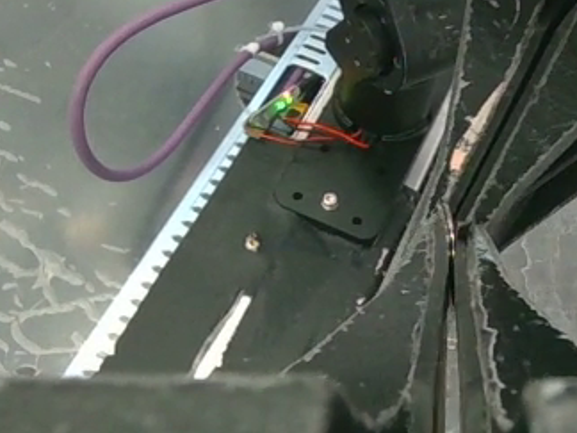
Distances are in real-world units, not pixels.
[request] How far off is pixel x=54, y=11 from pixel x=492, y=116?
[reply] 47.0 centimeters
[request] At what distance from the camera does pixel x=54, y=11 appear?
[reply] 56.4 centimeters
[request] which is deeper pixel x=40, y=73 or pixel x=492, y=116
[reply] pixel x=40, y=73
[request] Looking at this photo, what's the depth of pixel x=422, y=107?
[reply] 48.6 centimeters
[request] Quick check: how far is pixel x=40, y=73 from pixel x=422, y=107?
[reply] 24.9 centimeters
